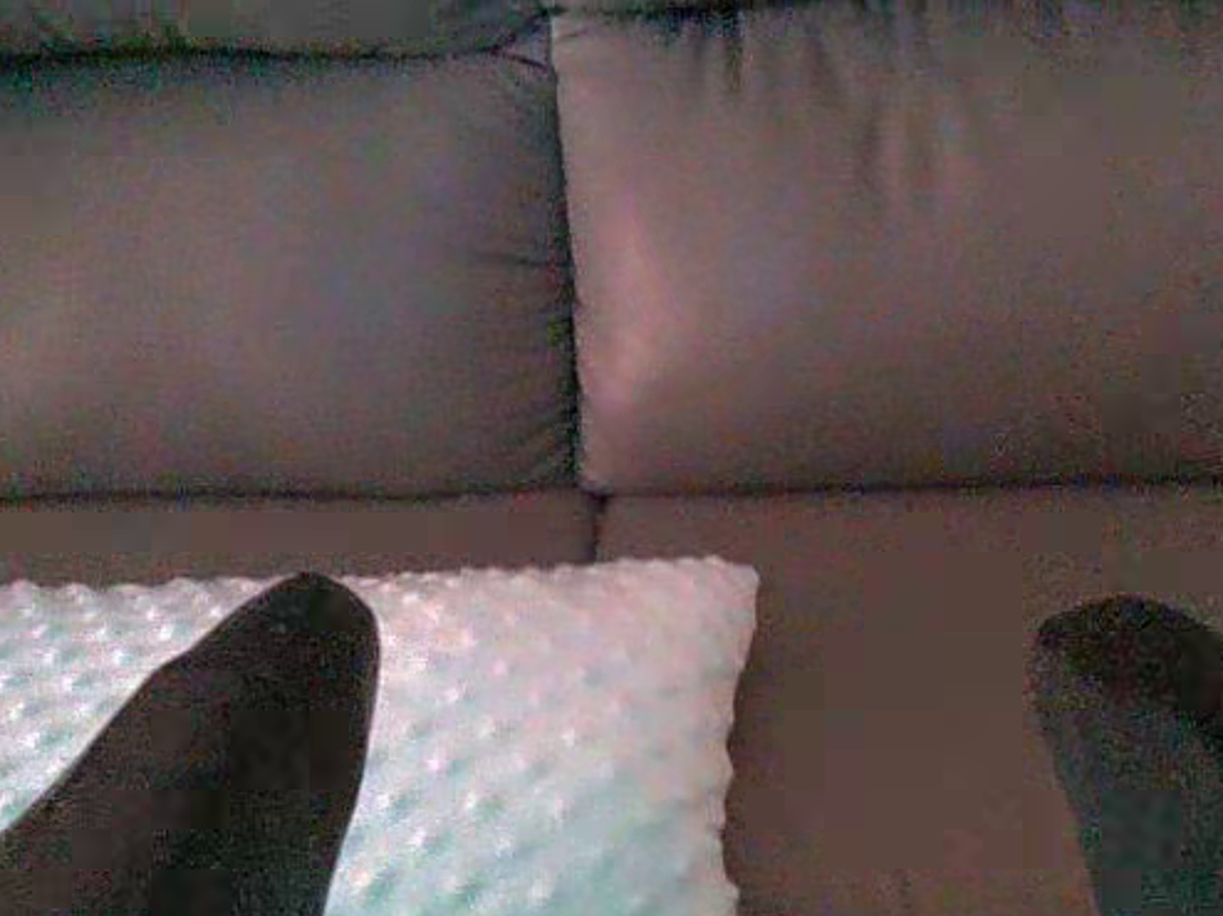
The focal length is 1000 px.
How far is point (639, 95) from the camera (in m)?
0.553
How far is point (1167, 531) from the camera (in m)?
0.556
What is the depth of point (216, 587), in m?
0.442
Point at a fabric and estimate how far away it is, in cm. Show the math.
Location: (332, 308)
Edges: (187, 61), (206, 491)
Apparent size = √((206 − 187)² + (491 − 61)²) = 430 px
Physical size ≈ 25.2 cm
Distance from the camera = focal length × physical size ÷ apparent size = 1000 × 25.2 ÷ 430 = 58.6 cm
